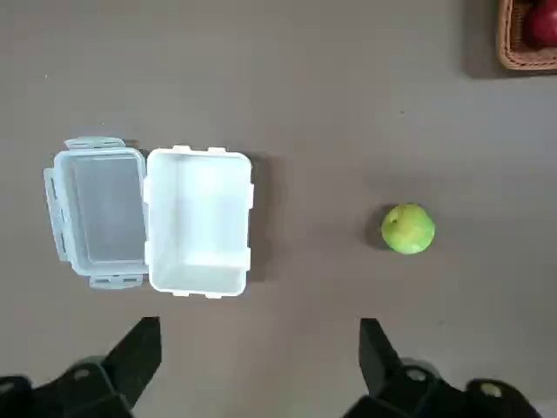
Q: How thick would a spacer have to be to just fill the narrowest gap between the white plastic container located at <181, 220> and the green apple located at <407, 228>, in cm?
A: 22.0 cm
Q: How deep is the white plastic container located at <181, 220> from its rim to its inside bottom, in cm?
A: 10.1 cm
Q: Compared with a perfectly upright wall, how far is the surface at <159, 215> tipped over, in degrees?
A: 5°
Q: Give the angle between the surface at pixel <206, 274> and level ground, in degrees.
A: 82°
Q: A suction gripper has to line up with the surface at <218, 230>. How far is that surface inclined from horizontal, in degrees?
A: 0°
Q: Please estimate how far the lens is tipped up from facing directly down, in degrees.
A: 10°
